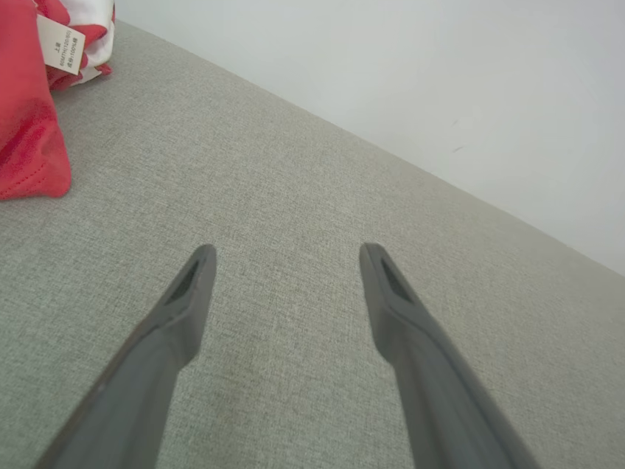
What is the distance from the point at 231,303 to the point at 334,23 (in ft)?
1.62

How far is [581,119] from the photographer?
0.58 metres

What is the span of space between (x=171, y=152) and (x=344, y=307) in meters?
0.17

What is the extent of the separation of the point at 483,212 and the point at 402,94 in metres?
0.24

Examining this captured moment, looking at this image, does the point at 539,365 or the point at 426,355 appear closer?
the point at 426,355

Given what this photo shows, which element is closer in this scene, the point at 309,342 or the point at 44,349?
the point at 44,349

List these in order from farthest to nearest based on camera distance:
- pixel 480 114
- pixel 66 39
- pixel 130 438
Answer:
pixel 480 114 > pixel 66 39 > pixel 130 438

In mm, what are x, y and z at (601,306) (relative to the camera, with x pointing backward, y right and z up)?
(-418, 326, -82)

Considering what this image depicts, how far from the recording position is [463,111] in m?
0.59

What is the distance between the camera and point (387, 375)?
213mm

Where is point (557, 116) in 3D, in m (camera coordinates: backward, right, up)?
(-0.585, 0.383, 0.185)

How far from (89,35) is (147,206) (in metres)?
0.14

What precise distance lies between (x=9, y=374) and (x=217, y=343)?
0.290ft

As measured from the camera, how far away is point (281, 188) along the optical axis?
0.28 m

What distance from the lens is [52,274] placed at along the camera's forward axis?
16.4cm

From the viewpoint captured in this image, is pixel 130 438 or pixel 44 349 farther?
pixel 44 349

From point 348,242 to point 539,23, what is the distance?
477 millimetres

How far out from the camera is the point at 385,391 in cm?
20.6

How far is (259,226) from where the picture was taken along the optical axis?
0.25 m

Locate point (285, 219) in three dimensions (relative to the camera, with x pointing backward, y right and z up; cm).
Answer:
(-26.1, -2.0, 1.1)

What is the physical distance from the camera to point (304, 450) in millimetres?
168

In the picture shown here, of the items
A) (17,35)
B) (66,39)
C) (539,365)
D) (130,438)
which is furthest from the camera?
(539,365)

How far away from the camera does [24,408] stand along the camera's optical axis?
129 mm
